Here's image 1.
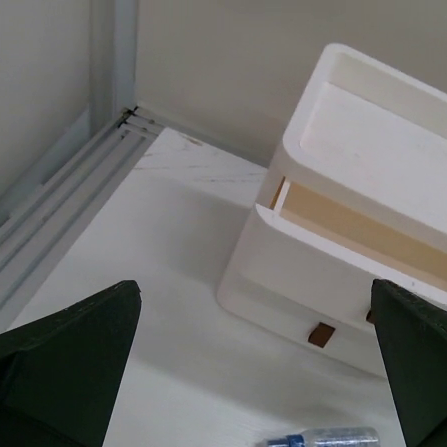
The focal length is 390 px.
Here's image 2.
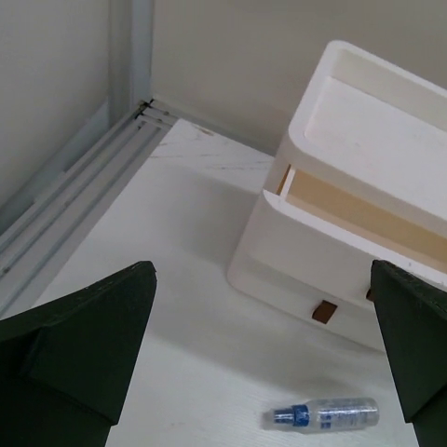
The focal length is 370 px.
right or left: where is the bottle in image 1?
right
